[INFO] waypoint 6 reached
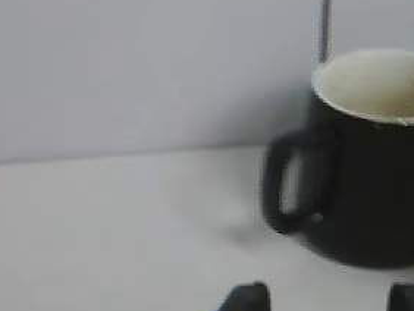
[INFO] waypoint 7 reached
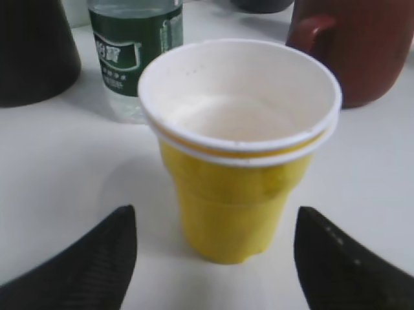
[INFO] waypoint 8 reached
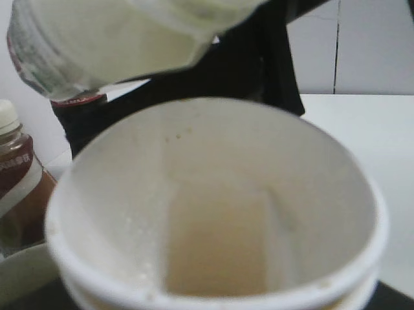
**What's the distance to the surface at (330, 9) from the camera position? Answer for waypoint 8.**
By my estimate, the surface at (330, 9) is 586 mm from the camera.

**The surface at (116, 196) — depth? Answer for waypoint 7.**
Looking through the camera, the surface at (116, 196) is about 178 mm away.

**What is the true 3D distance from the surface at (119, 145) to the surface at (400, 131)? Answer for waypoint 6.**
Taking depth into account, the surface at (119, 145) and the surface at (400, 131) are 199 mm apart.

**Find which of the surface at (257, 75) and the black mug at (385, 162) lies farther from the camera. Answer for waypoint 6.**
Of the surface at (257, 75) and the black mug at (385, 162), the one farther from the camera is the surface at (257, 75).

